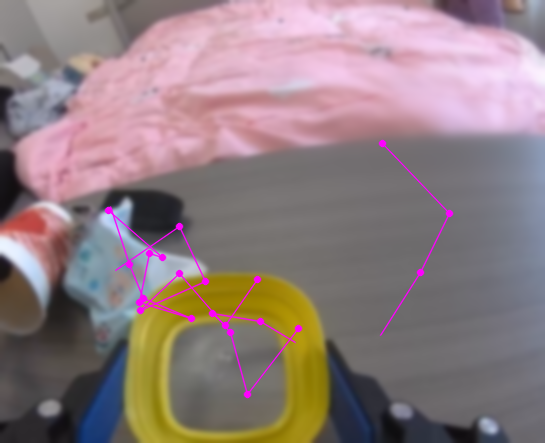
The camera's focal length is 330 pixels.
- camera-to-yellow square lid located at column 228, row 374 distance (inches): 5.4
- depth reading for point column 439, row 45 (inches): 25.5
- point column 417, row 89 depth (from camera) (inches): 18.2
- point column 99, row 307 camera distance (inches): 6.0
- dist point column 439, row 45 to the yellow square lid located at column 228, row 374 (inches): 33.6
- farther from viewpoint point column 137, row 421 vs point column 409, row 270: point column 409, row 270
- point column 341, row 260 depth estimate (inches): 6.7
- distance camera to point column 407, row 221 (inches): 7.1
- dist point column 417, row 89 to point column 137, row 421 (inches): 21.7
